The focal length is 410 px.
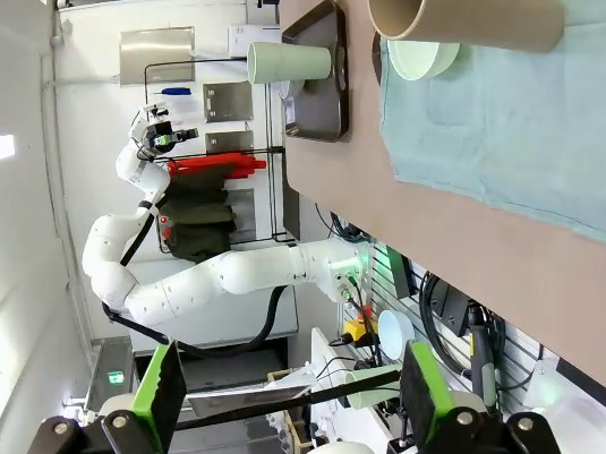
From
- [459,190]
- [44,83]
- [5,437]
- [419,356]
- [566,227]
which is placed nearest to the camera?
[419,356]

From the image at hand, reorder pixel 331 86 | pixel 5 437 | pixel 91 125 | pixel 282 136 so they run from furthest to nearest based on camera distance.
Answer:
pixel 282 136 → pixel 91 125 → pixel 5 437 → pixel 331 86

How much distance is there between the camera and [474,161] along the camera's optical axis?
41.9 centimetres

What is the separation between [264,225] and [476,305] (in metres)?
4.07

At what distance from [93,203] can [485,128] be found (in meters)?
4.04

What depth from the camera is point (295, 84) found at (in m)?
0.95

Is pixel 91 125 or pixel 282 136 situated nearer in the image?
pixel 91 125

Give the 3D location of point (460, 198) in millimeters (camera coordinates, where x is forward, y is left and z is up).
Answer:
(475, -192, 35)

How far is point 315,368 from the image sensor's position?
1346mm

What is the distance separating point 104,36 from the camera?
3490 mm

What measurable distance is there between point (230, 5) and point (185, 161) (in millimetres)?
1782

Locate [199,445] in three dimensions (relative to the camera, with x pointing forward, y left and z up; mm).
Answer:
(3107, 872, -1877)

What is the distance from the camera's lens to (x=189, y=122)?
3957 mm

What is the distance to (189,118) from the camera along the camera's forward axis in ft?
12.93

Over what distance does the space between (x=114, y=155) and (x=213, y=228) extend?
1.27 meters

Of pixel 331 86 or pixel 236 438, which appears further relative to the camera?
pixel 236 438

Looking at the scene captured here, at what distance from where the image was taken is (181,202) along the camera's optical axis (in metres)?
4.07

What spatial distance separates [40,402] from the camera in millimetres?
2424

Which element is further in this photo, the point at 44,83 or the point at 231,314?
the point at 231,314

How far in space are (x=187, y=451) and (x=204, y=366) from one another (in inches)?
84.24

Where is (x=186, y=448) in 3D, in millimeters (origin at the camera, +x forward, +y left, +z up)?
(3071, 988, -1904)

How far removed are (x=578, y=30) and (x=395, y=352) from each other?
75.3 cm

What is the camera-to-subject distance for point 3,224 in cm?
233.3
